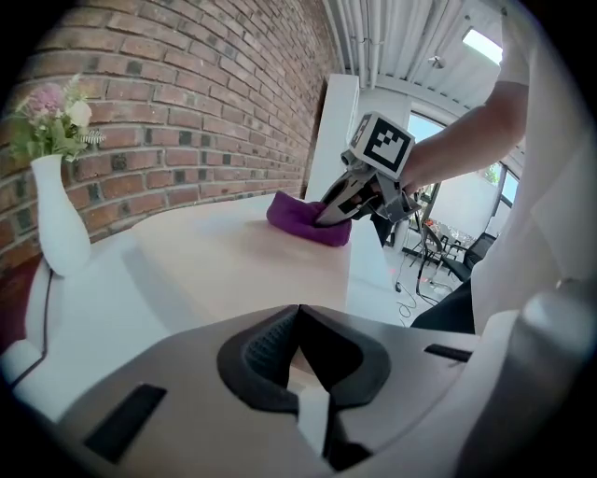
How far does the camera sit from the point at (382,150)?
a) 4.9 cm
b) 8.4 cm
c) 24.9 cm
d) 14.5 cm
d) 14.5 cm
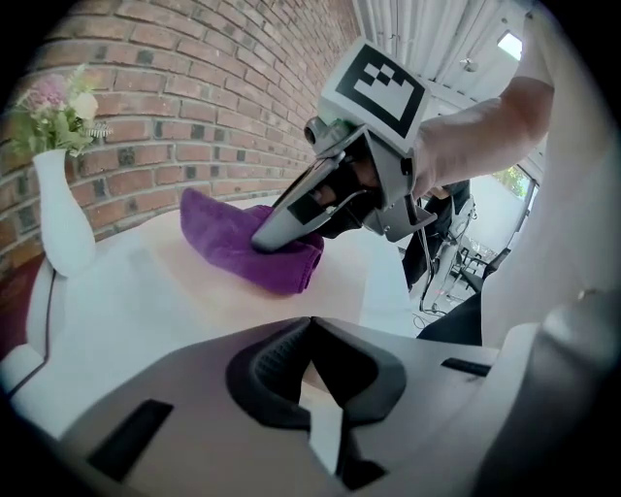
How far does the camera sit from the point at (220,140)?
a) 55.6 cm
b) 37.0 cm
b) 37.0 cm
